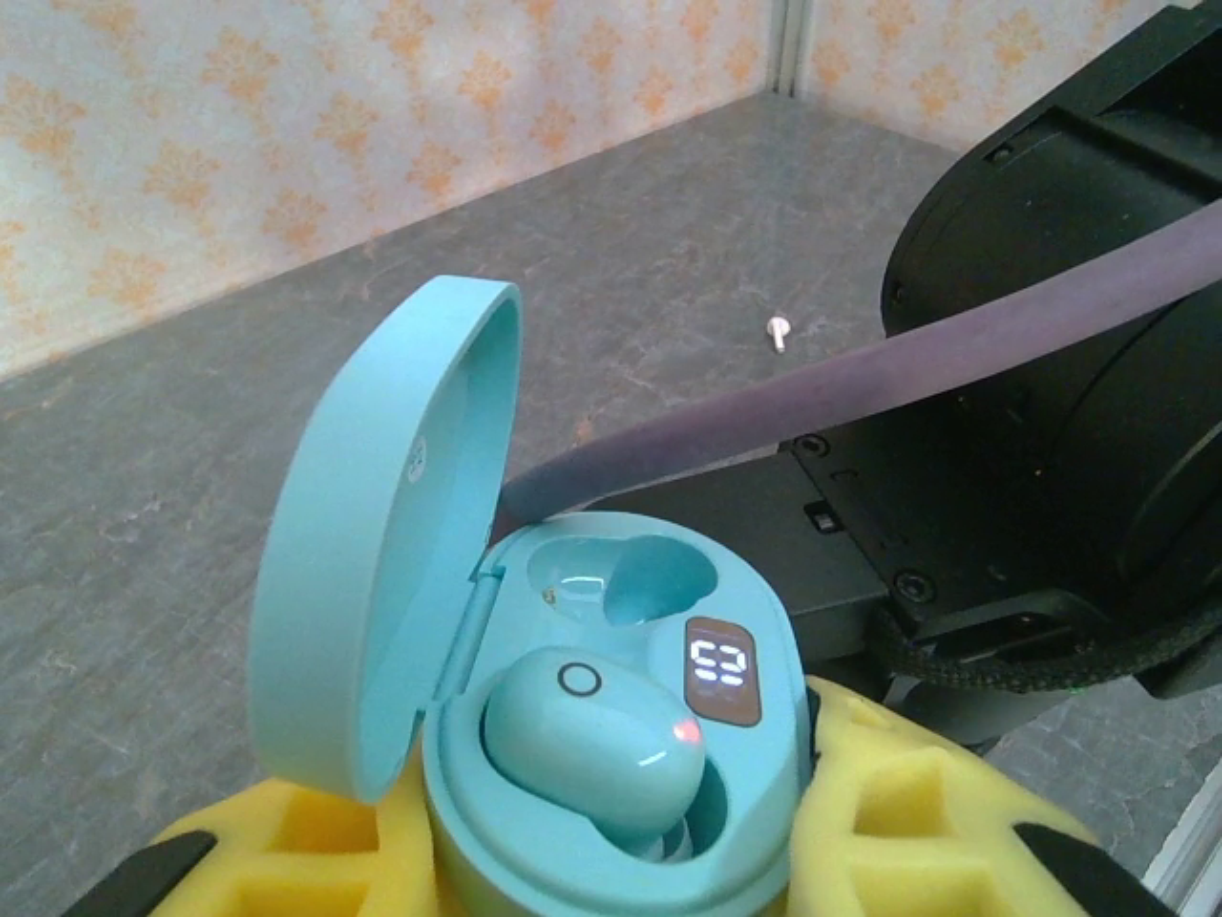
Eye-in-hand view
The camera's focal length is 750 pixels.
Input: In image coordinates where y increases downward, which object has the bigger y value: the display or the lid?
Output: the display
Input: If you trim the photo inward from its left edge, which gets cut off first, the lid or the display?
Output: the lid
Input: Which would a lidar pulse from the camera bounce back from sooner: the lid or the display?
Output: the lid
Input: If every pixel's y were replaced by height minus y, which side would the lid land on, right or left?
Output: left
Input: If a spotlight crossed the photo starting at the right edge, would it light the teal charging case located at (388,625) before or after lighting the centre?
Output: after
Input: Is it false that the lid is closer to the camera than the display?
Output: no
